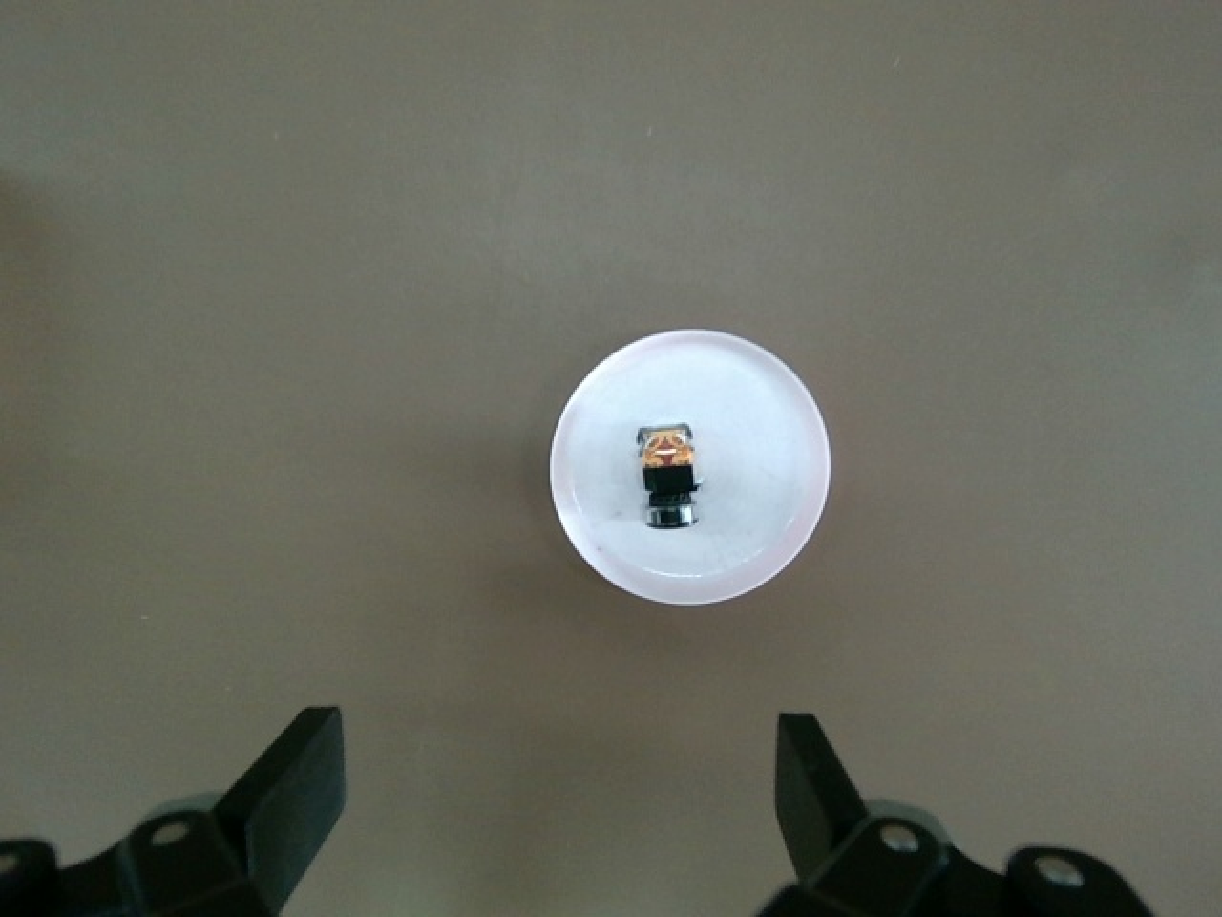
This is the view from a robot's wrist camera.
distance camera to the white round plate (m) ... 0.500
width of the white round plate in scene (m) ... 0.188
